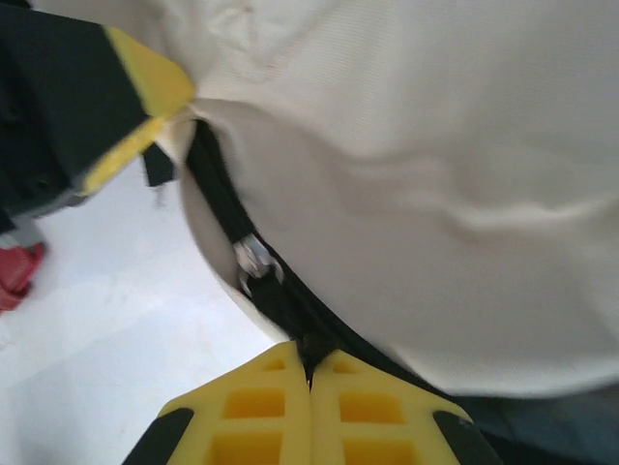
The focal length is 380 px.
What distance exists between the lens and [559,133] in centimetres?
14.7

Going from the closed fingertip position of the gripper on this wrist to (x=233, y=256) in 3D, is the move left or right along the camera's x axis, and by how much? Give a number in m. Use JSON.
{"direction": "left", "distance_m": 0.041}

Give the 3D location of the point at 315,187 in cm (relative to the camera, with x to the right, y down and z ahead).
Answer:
(0.5, -2.2, 18.8)

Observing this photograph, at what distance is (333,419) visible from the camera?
0.203ft

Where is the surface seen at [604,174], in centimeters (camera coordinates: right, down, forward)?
(11.4, -2.1, 14.3)

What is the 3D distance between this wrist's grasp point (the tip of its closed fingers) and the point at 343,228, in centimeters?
10.1

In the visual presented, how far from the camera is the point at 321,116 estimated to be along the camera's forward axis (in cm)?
17.6

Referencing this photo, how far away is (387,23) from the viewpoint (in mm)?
153

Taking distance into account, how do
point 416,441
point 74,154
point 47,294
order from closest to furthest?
point 416,441 → point 74,154 → point 47,294

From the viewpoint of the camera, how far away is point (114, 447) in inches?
12.02

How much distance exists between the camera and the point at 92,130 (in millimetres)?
129

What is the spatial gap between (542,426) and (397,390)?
0.139 metres

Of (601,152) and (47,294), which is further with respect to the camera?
(47,294)

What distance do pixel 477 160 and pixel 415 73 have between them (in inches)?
1.78

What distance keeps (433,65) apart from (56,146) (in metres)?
0.144

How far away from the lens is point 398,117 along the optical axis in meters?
0.165

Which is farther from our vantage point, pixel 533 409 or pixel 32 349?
pixel 32 349

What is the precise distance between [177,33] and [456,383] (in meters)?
0.208

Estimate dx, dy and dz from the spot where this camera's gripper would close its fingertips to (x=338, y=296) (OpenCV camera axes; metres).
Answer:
(0.014, -0.002, 0.094)

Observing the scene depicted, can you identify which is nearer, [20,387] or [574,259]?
[574,259]

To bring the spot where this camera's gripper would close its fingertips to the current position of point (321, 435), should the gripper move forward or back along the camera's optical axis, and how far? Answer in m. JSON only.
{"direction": "back", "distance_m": 0.036}

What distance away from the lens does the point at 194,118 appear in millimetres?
186

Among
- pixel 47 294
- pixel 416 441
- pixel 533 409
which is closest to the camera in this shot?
pixel 416 441

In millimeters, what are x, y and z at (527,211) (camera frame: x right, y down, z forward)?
(92, -8, 156)

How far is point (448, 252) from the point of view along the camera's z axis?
17.1 cm

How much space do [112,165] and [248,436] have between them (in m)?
0.123

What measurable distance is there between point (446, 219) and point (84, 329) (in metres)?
0.275
